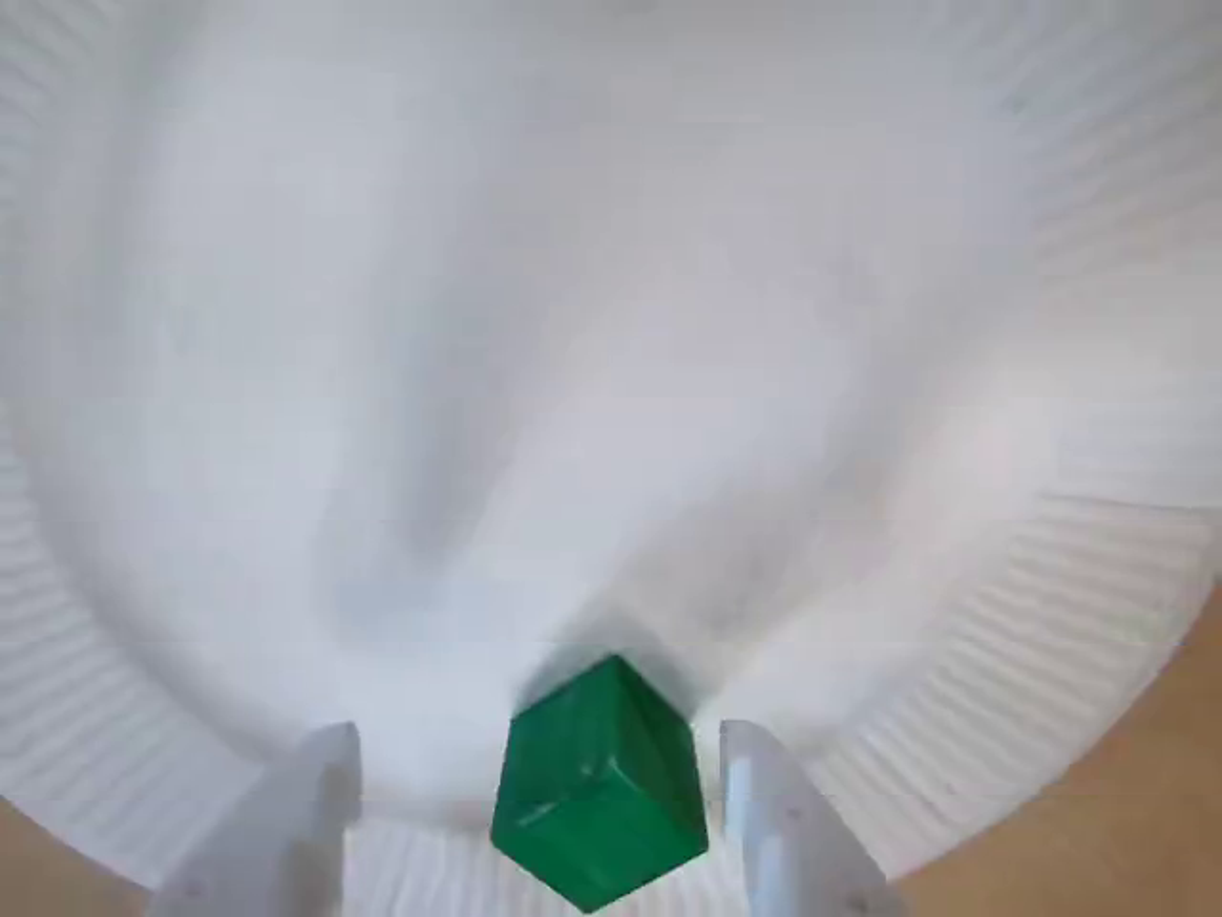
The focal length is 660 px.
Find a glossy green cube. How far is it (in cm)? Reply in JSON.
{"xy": [602, 780], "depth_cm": 9.6}
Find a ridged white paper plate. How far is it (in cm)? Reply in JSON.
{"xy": [571, 287], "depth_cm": 8.8}
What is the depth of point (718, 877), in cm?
13.4
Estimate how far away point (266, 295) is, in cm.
8.5
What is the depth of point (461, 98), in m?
0.08
